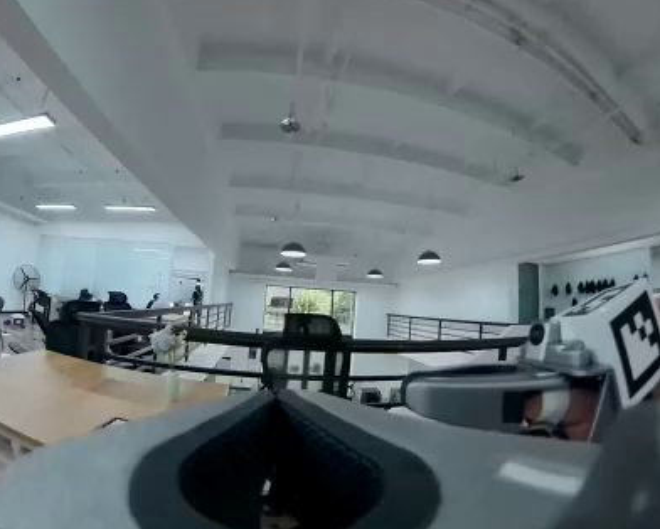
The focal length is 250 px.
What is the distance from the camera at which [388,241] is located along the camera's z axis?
24.216 feet

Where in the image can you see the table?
[41,395]

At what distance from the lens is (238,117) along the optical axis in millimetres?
3273

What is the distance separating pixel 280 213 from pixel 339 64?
4086mm

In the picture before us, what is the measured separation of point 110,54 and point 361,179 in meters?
4.669

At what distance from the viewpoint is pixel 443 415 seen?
14.5cm

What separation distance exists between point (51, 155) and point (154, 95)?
403.0 cm

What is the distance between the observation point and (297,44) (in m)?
2.149

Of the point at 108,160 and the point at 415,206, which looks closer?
the point at 108,160

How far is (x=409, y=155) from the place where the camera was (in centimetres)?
428.5

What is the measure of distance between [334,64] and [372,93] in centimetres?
72.4

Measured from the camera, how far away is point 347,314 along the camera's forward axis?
6889 millimetres

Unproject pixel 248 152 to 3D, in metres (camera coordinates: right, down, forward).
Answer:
(-1.356, -1.967, 4.039)

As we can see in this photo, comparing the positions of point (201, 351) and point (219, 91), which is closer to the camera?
point (219, 91)

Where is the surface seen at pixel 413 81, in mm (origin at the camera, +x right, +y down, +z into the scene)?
(1061, -2132, 2662)

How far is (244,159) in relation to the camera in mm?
4233

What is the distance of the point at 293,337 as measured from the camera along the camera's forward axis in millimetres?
1245

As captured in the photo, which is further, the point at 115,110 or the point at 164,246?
the point at 164,246
